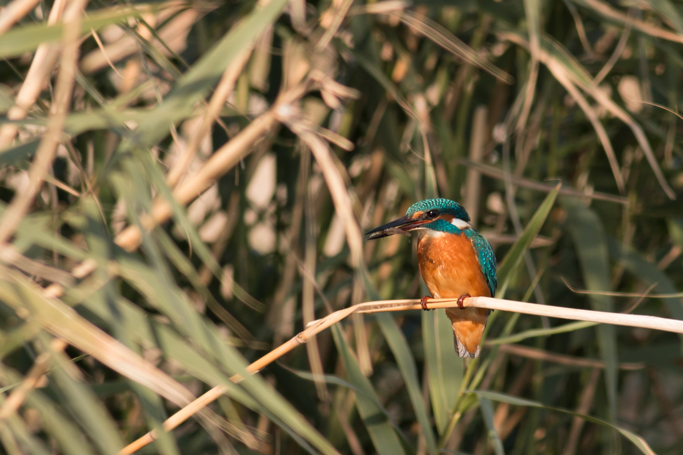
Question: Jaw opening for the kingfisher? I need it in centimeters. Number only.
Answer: 5.3

